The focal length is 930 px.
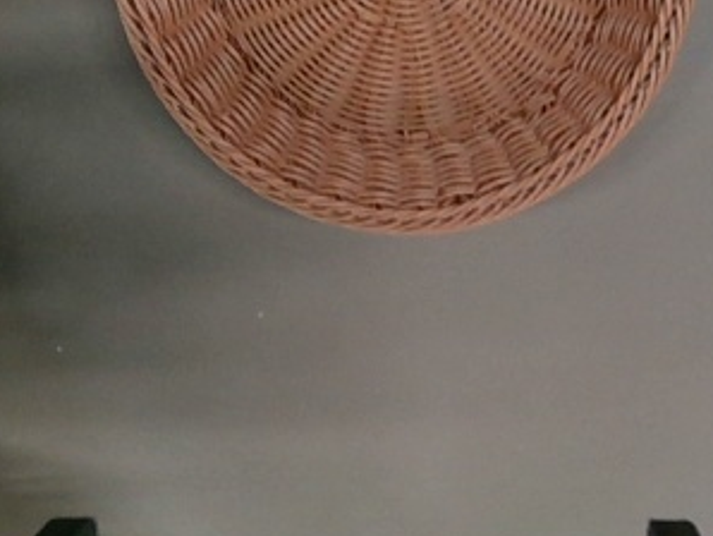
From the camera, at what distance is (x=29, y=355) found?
2.066ft

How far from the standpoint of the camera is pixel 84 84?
551mm

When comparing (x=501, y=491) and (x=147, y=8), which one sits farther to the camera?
(x=501, y=491)

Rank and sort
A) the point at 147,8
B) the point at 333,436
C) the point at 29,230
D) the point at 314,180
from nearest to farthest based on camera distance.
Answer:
1. the point at 147,8
2. the point at 314,180
3. the point at 29,230
4. the point at 333,436

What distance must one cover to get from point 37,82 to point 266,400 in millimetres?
244

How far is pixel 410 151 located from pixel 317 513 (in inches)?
11.01

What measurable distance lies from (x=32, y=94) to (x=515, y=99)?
281 mm

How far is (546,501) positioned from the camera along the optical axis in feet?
2.111

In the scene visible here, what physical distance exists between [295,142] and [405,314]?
0.138 metres

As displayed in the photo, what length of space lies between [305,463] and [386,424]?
0.065 meters

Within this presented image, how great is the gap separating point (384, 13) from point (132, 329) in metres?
0.262

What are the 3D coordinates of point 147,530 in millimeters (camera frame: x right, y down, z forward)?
(-147, 185, 682)

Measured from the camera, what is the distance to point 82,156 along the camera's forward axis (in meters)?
0.570

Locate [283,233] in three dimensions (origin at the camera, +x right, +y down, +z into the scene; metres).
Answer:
(-0.044, -0.022, 0.578)

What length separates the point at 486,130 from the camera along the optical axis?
0.523m

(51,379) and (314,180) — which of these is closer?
(314,180)

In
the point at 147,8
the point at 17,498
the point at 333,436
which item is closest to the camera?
the point at 147,8

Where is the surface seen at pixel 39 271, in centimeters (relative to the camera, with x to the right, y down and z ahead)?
(-19.7, 0.2, 60.4)

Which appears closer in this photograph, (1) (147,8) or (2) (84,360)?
(1) (147,8)

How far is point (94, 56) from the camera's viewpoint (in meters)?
0.544

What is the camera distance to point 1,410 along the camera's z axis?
0.649m

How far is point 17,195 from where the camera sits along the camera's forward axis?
0.584 meters

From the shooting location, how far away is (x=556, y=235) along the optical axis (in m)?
0.562
